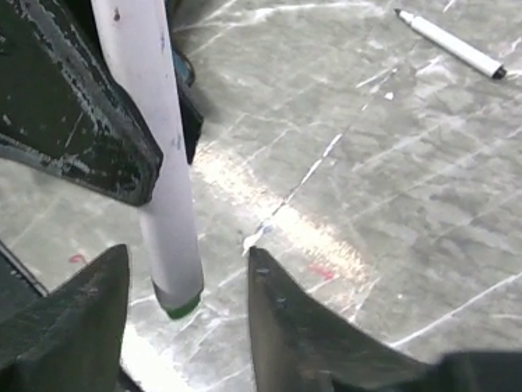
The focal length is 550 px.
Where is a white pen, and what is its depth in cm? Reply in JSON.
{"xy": [487, 64], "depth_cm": 35.5}
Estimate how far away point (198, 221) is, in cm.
37.9
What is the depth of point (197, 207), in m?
0.383
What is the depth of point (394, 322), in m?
0.322
